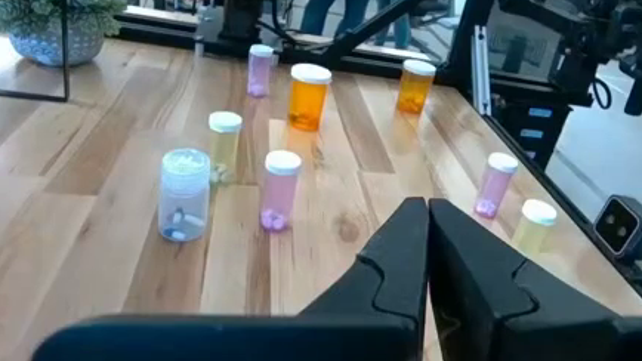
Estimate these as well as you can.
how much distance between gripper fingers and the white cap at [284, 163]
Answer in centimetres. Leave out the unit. 27.6
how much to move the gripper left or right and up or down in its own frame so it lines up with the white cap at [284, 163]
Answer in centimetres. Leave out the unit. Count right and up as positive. [-9.3, -8.8]
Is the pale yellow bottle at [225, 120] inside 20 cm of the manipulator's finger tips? nope
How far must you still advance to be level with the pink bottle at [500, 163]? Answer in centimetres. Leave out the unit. 33.5
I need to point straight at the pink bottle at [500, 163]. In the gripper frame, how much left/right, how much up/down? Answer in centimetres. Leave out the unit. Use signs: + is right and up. [9.5, -12.6]
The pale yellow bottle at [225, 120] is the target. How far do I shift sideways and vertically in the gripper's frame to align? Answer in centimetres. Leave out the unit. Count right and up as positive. [-15.8, -7.4]
